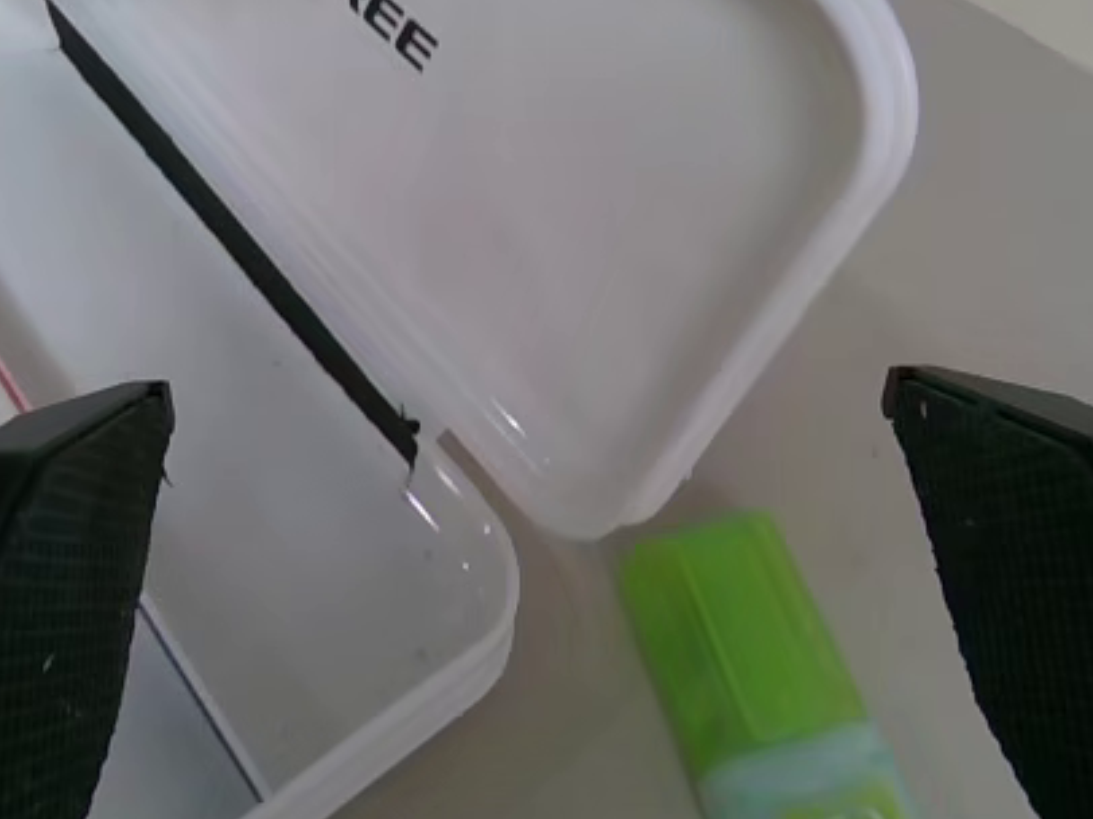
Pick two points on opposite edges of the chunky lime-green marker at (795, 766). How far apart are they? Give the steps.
Real size ~ 2.6 cm
Opposite edges: (704, 808), (876, 731)
Apparent size = sqrt((876 - 704)**2 + (808 - 731)**2) = 188 px
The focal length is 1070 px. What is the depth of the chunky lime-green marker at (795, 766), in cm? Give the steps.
Depth = focal length * real size / apparent size = 1070 * 2.6 / 188 = 14.8 cm
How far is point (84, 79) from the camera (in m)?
0.226
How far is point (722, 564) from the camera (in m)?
0.161
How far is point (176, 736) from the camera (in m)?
0.153
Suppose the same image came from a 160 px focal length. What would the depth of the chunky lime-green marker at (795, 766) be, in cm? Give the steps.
Depth = focal length * real size / apparent size = 160 * 2.6 / 188 = 2.2 cm
